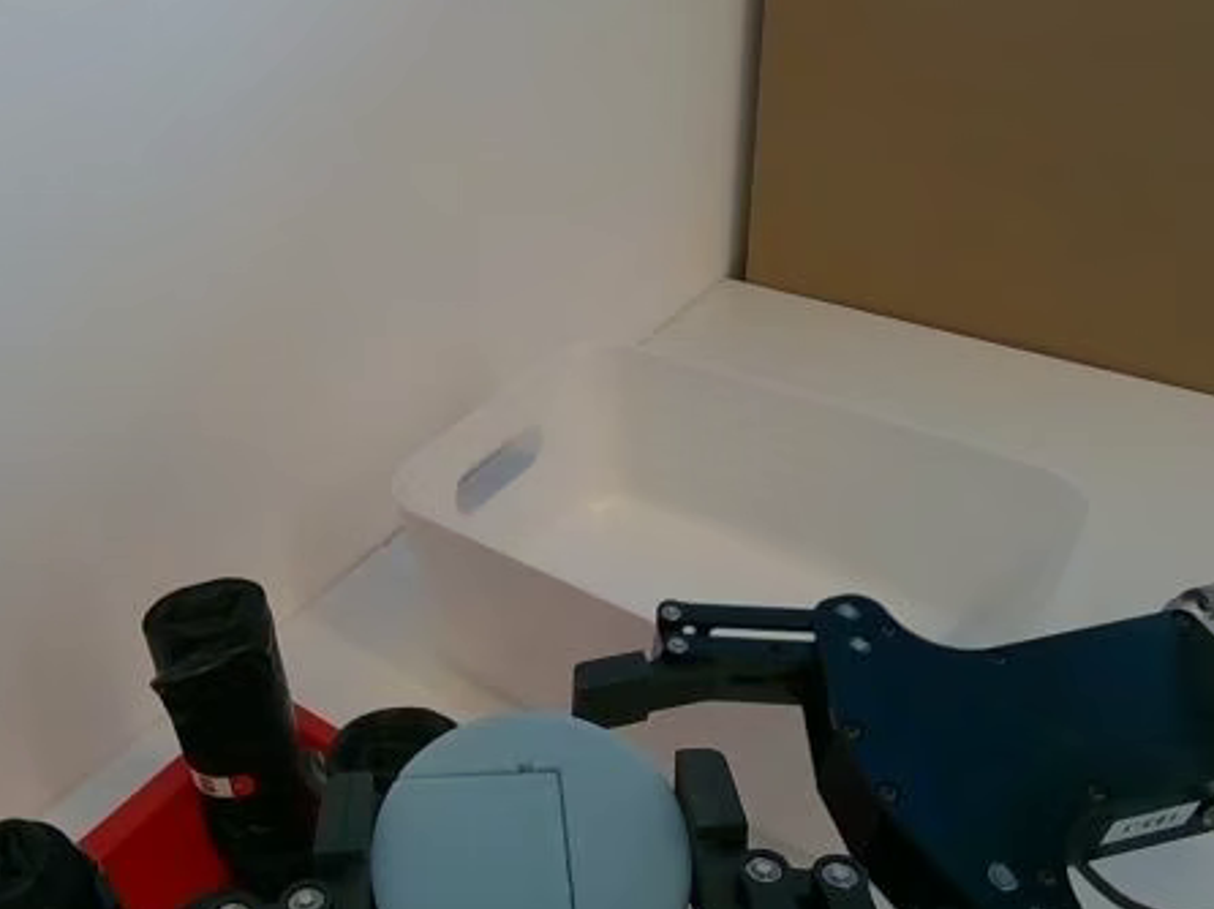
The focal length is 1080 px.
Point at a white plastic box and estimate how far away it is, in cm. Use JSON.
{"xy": [632, 480], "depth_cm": 69.4}
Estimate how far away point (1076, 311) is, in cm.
79.6
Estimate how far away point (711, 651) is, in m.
0.256
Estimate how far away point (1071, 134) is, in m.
0.742
